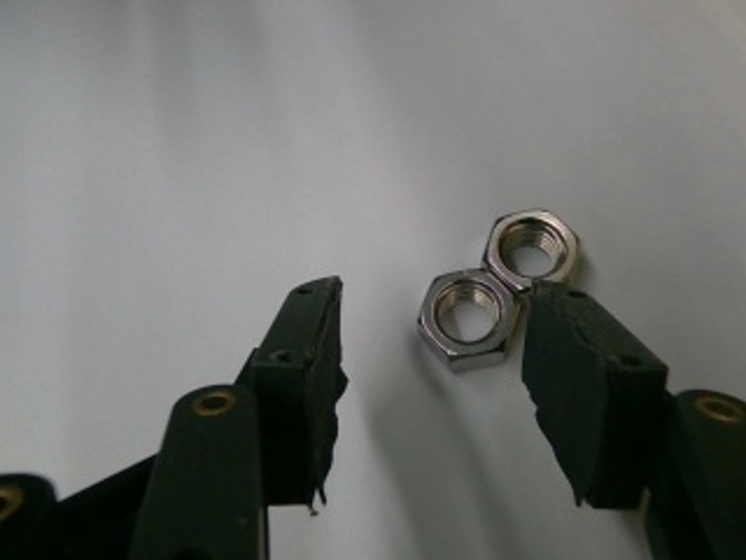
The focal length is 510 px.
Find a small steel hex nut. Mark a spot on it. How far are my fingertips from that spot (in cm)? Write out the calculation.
Where the fingertips would meet: at (425, 310), depth ≈ 11.2 cm
Small steel hex nut: at (469, 285), depth ≈ 11.6 cm
Ahead = object depth - fingertip depth = 11.6 - 11.2 = 0.4 cm
Right of the fingertips ≈ 1.0 cm
Down from the fingertips ≈ -0.5 cm
Straight-line distance = sqrt(ahead^2 + right^2 + down^2) = sqrt(0.4^2 + 1.0^2 + (-0.5)^2) = 1.2 cm
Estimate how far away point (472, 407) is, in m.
0.117
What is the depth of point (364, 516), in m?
0.111
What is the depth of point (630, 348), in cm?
7.0
